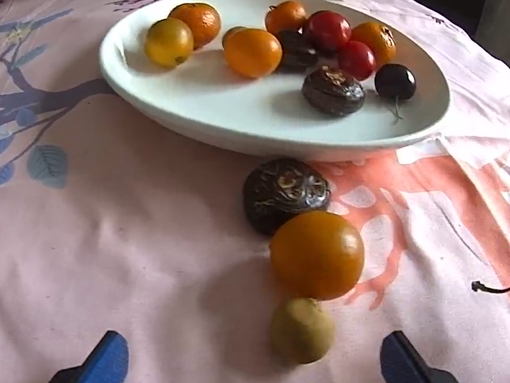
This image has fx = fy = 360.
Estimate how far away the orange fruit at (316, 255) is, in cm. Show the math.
Real size ≈ 3.7 cm
Opposite edges: (270, 255), (363, 255)
Size in the image = 363 − 270 = 93 px
Distance from the camera = focal length × real size / size in the image = 360 × 3.7 / 93 = 14.3 cm
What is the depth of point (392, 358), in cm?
10.0
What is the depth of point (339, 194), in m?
0.186
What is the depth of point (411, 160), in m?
0.212
